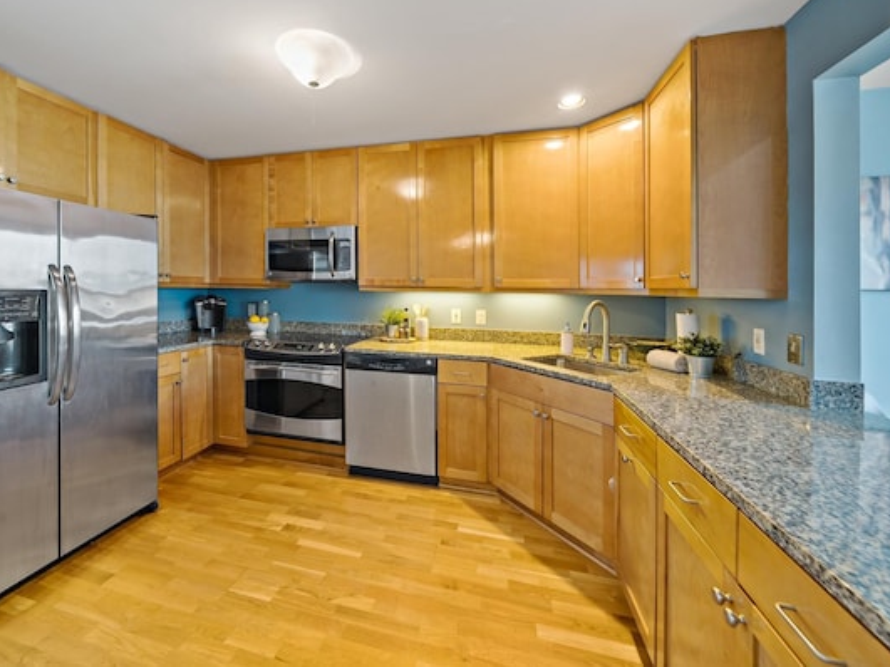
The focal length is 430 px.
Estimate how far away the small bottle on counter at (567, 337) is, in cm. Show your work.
Edges: (567, 322), (566, 355)
True span ≈ 21.4 cm
Span in the image = √((567 - 566)² + (355 - 322)²) = 33 px
Distance from the camera = focal length · true span / span in the image = 430 · 21.4 / 33 = 278.8 cm
